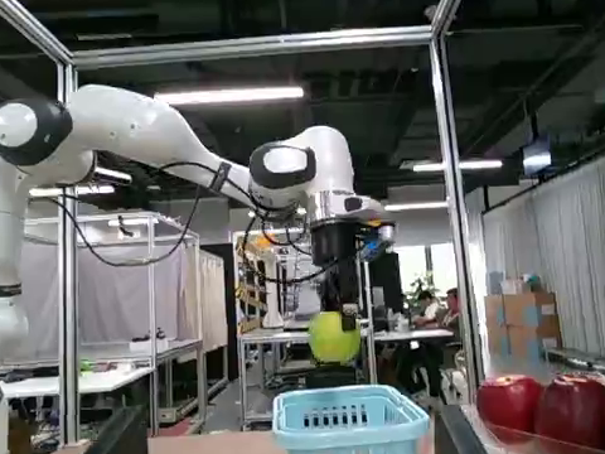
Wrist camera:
Query: Where should a robot be, left or right of the apple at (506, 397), to push it away from the side edge of the picture it's nearest? Answer in JSON.
Result: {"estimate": "right"}
Query: Is the apple closer to the image's left edge than to its right edge? Answer in JSON.
Result: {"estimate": "no"}
